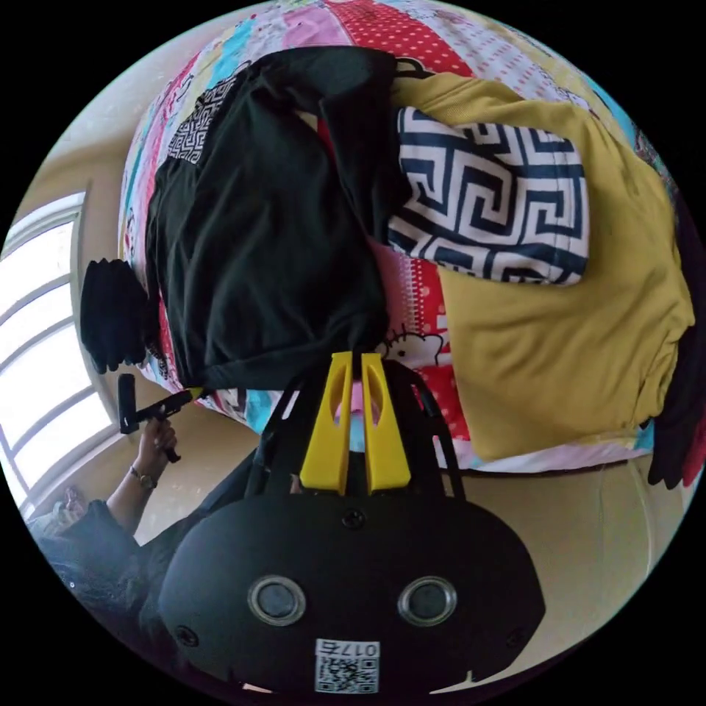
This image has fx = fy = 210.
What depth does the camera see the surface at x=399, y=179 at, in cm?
The depth is 9.4 centimeters.
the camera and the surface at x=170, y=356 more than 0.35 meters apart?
yes
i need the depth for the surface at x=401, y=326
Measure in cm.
Roughly 16.9 centimeters from the viewpoint.
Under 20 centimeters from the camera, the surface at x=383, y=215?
yes
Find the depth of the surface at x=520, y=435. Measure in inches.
Roughly 5.2 inches.
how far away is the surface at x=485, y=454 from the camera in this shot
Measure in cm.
Roughly 15.6 centimeters.
